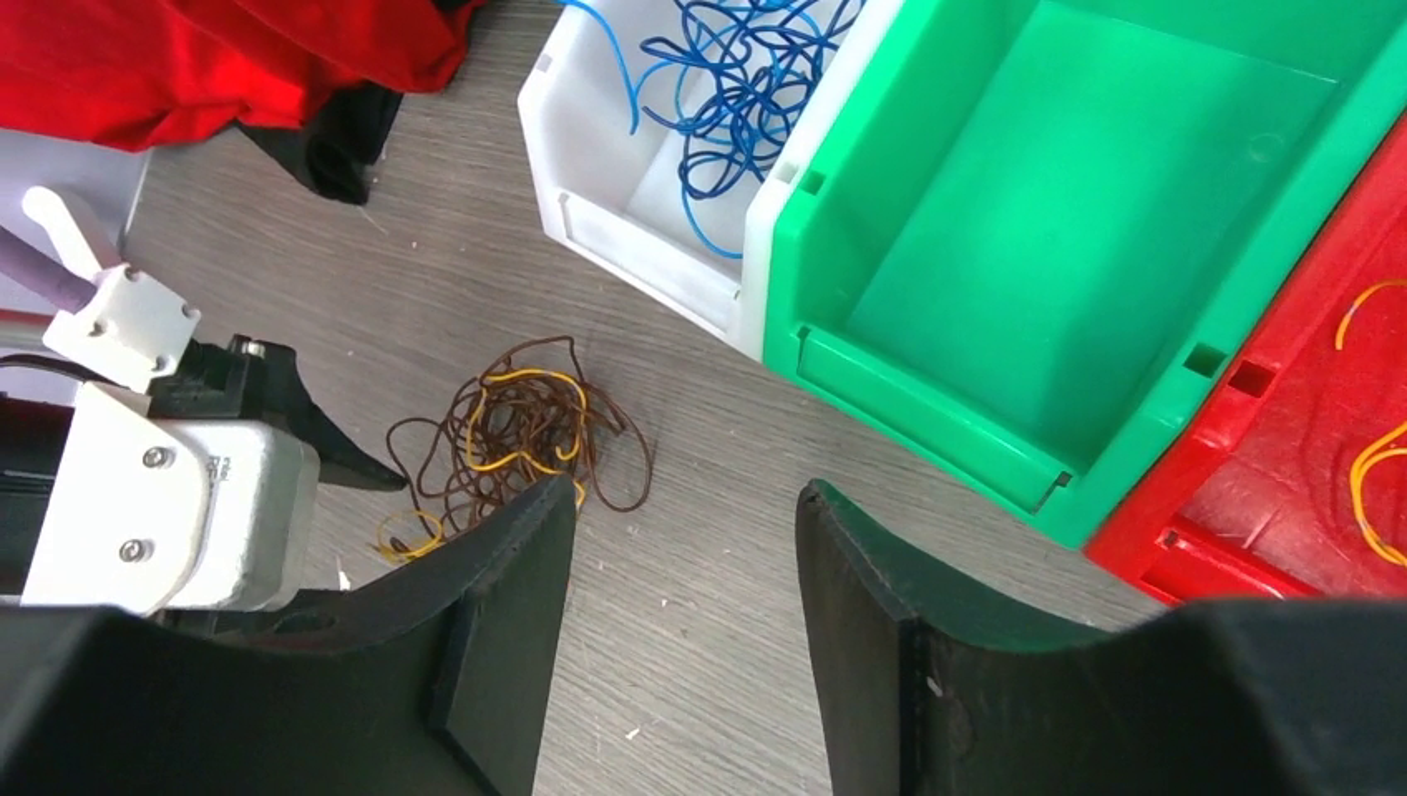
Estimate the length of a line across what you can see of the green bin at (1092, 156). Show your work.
True size ≈ 12.0 cm
Opposite edges: (878, 52), (1270, 298)
Apparent size = √((1270 - 878)² + (298 - 52)²) = 463 px
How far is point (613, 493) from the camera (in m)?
0.32
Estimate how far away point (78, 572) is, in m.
0.18
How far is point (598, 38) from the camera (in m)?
0.27
